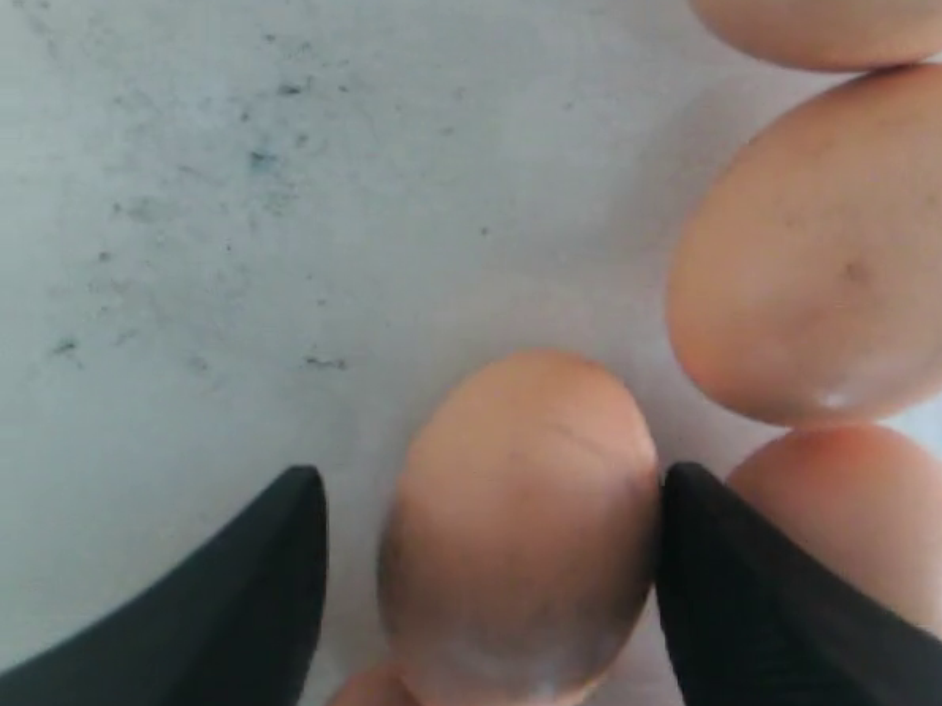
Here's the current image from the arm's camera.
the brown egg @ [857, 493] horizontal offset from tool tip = right: 5 cm
